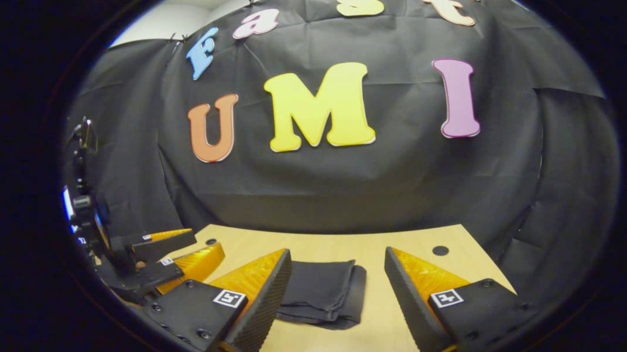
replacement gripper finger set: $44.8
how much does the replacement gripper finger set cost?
the replacement gripper finger set costs $44.8.
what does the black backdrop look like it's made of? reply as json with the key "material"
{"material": "fabric"}
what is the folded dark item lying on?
the light wooden table
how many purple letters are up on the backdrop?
there is one purple letter.
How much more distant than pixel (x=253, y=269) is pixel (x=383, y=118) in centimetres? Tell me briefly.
Something like 40.5 centimetres.
